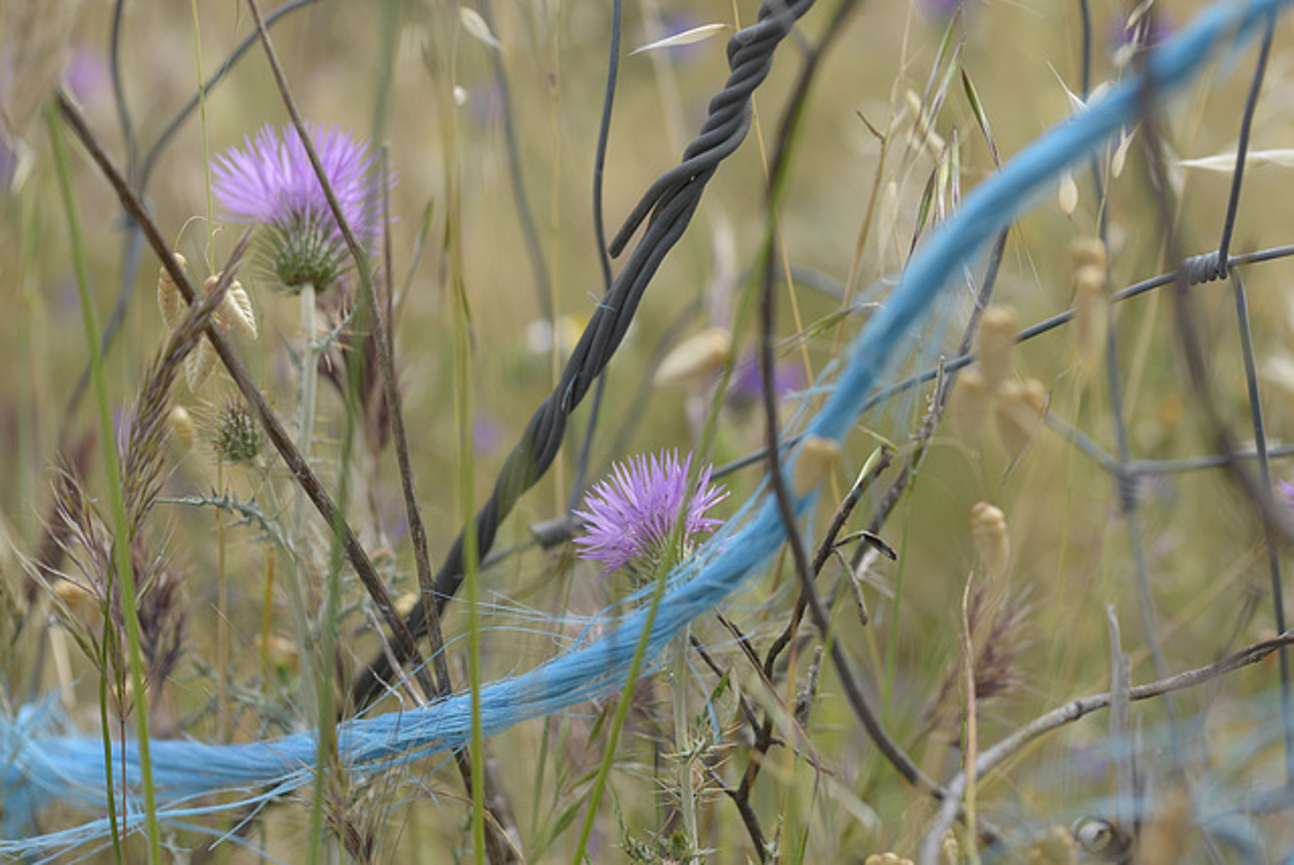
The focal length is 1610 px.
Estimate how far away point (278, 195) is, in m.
0.276
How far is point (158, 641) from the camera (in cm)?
29.5
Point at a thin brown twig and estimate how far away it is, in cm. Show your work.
Location: (239, 376)
Edge pixels: (61, 89), (413, 647)
Apparent size = √((413 - 61)² + (647 - 89)²) = 660 px
Real size ≈ 9.5 cm
Distance = focal length · real size / apparent size = 1610 · 9.5 / 660 = 23.2 cm
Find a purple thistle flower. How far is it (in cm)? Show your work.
Location: (300, 199)
Edge pixels: (245, 140), (348, 257)
Apparent size = √((348 - 245)² + (257 - 140)²) = 156 px
Real size ≈ 2.7 cm
Distance = focal length · real size / apparent size = 1610 · 2.7 / 156 = 27.9 cm
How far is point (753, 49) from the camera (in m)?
0.234
